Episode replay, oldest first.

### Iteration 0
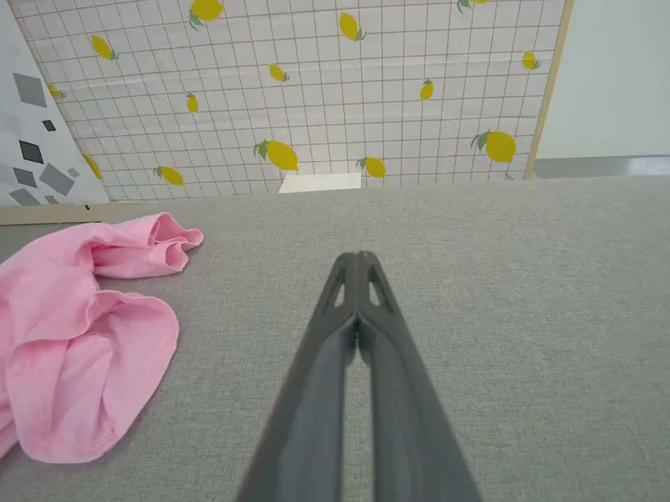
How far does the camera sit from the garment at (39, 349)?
approx. 8.6 inches

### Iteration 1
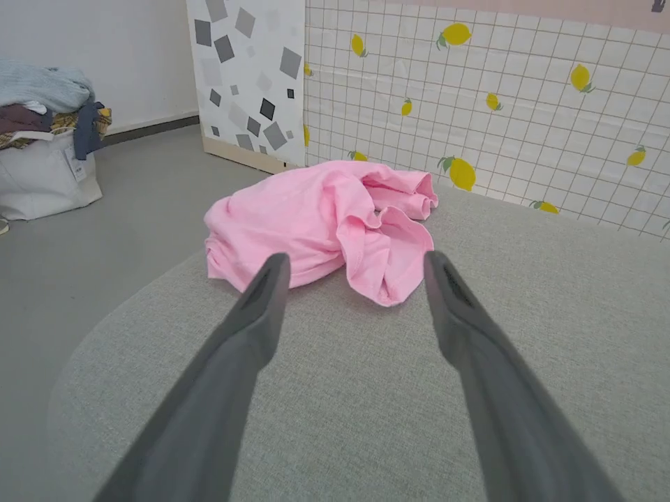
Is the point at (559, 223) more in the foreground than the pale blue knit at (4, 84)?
yep
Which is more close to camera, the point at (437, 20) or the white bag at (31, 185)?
the point at (437, 20)
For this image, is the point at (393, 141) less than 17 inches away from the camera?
nope
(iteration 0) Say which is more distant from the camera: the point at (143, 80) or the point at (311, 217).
the point at (143, 80)

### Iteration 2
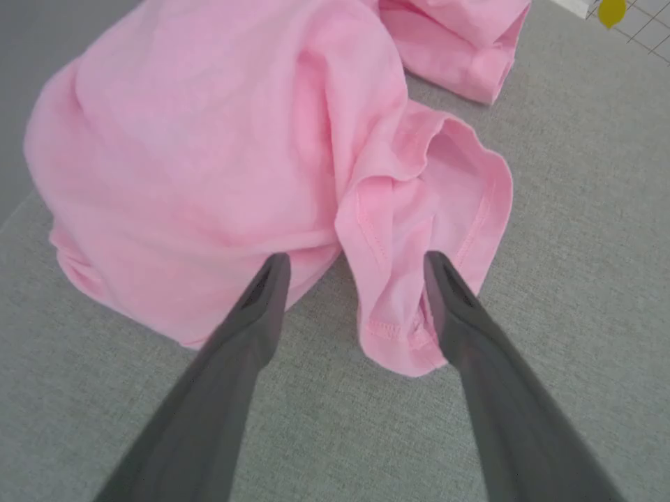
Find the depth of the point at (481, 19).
approx. 6.8 inches
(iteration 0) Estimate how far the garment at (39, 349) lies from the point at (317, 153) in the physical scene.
approx. 30.4 inches

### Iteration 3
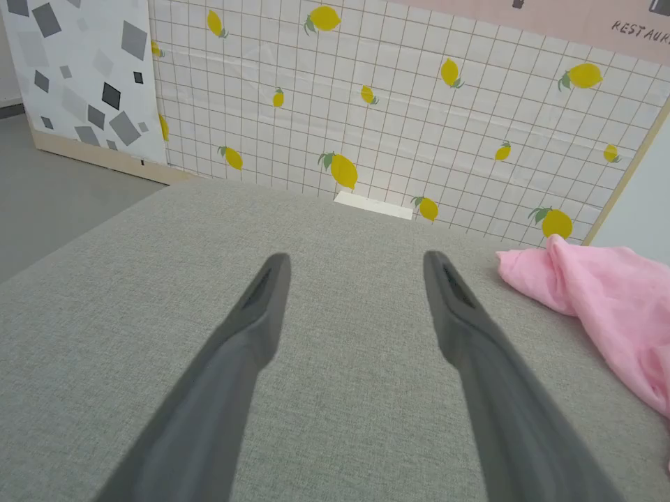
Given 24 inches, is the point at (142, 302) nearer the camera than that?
yep
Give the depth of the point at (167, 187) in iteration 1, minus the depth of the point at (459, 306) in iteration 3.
47.2 inches
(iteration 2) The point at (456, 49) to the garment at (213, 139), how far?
approx. 6.5 inches
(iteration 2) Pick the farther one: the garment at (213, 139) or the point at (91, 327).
the point at (91, 327)
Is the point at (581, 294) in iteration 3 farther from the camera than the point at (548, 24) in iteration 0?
nope
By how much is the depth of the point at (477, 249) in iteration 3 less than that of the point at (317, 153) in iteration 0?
19.9 inches
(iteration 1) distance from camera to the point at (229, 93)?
approx. 50.1 inches
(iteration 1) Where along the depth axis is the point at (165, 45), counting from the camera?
approx. 61.5 inches
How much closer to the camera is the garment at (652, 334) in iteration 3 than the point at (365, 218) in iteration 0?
4.3 inches
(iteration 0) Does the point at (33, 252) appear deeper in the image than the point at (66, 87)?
nope
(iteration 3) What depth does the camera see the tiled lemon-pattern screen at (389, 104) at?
approx. 31.8 inches
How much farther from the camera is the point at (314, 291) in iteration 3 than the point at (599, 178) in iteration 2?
3.6 inches
